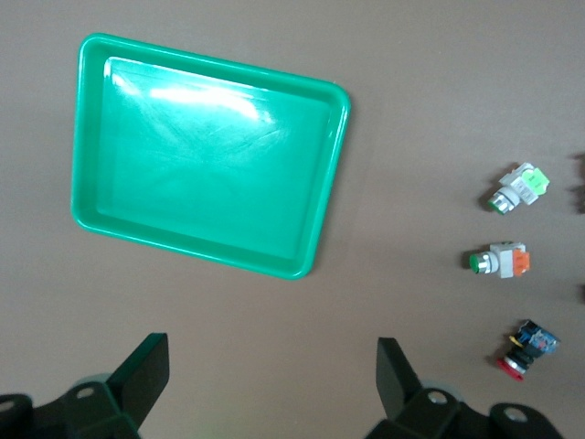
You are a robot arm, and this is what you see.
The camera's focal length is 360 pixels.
Input: The empty green tray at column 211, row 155: how do the jaws need to move on all three axes to get there?
Output: To land the fingertips on the empty green tray, translate the gripper 10 cm left, 12 cm up and 32 cm forward.
Input: I need the distance between the fingertips and the white green-marked button at column 520, row 187.
Output: Measured at the fingertips, my distance to the white green-marked button at column 520, row 187 is 39 cm.
Input: Need the left-right offset of the white orange-marked button at column 500, row 262 wrt the fingertips.
Output: Centering the tool tip on the white orange-marked button at column 500, row 262 calls for a sideways translation of 27 cm right.
Input: Determine if the end effector, advanced 18 cm along its pointing direction, would still be short of the white orange-marked button at column 500, row 262.
Output: yes
